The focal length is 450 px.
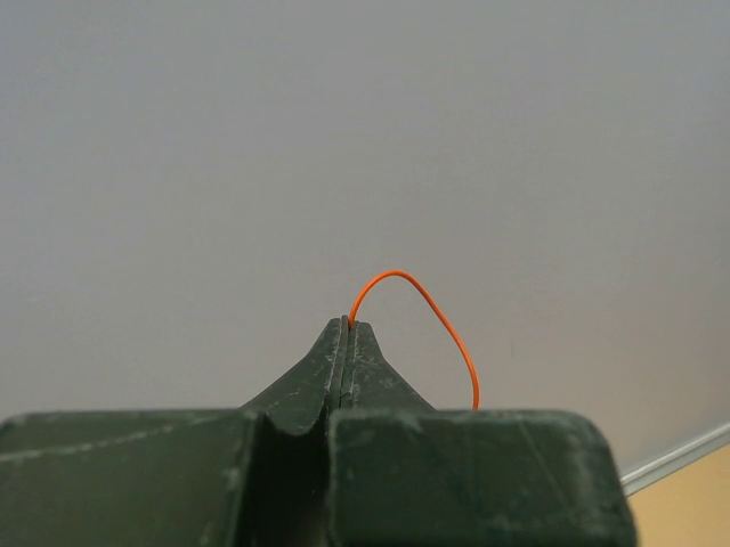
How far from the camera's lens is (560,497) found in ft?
0.101

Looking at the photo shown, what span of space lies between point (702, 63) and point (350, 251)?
46.2cm

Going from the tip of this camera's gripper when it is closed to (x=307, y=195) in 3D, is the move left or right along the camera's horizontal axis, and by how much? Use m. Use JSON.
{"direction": "left", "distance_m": 0.051}

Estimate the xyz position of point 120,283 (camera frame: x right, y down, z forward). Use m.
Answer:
(-0.217, 0.003, 0.388)

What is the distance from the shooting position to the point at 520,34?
0.428 metres

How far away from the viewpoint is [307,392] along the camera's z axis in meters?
0.087

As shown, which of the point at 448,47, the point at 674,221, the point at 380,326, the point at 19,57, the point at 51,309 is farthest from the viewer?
the point at 674,221

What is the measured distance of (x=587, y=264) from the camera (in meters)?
0.561

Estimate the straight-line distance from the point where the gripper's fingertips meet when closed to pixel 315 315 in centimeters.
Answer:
31.7

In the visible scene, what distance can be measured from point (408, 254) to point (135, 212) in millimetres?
262

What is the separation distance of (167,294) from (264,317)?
0.302 ft

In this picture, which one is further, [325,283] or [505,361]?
[505,361]

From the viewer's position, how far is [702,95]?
52.5 cm

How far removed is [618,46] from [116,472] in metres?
0.581

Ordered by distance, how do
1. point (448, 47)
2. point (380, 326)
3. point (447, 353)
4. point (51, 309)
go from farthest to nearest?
point (447, 353), point (380, 326), point (448, 47), point (51, 309)

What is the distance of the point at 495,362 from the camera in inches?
22.39

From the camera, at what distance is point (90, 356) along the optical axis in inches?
15.81

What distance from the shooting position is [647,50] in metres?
0.480

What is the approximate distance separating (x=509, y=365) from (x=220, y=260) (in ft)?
1.254

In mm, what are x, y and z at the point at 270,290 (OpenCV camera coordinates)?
(-95, 10, 437)

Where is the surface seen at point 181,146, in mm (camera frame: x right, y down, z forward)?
(-154, -110, 367)

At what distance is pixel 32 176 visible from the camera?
0.341 metres

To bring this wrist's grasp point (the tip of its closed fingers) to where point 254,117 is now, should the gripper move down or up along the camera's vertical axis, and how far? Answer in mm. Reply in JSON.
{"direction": "up", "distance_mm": 154}

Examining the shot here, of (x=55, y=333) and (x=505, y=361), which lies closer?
(x=55, y=333)

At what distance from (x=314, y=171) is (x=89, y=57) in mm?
189

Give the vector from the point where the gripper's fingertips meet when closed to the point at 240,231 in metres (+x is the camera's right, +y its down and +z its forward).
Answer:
(-0.111, -0.060, 0.258)

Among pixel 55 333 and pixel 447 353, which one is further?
pixel 447 353
